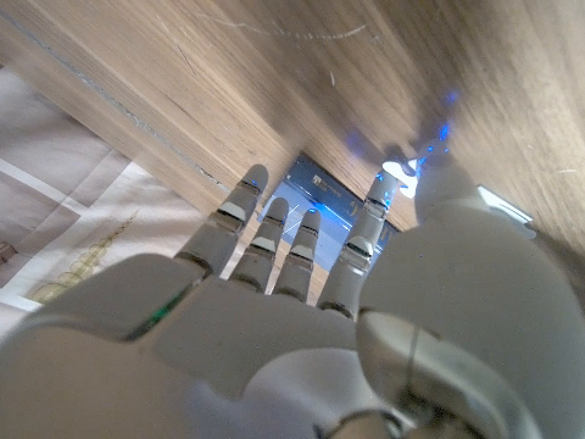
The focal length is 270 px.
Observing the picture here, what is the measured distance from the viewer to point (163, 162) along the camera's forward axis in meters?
0.468

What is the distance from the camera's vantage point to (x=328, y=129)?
0.173 m

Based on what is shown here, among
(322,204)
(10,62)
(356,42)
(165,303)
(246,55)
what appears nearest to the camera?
(165,303)

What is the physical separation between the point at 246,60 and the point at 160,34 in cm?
7.3

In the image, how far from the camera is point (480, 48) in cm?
9.1

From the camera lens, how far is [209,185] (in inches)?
16.94

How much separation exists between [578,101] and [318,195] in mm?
146

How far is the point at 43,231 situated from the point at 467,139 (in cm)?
65.9

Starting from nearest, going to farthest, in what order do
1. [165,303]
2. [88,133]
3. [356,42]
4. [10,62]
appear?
[165,303] → [356,42] → [10,62] → [88,133]

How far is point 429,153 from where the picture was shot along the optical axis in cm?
13.7

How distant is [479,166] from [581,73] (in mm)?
52

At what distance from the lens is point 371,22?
0.354ft

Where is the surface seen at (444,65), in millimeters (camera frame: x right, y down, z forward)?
(60, -56, 103)

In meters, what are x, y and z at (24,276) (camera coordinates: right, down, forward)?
(-0.439, 0.088, 0.504)

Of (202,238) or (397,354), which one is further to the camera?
(202,238)

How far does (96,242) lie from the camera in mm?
549

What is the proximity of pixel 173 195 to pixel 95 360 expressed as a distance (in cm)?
60.6

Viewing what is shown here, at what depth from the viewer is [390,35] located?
0.352 feet

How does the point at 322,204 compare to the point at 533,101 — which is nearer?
the point at 533,101

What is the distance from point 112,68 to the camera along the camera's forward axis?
0.284 metres

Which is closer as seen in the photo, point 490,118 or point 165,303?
point 165,303

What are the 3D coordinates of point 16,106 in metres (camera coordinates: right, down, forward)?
(-0.475, -0.180, 0.540)

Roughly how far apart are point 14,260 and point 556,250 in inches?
27.90
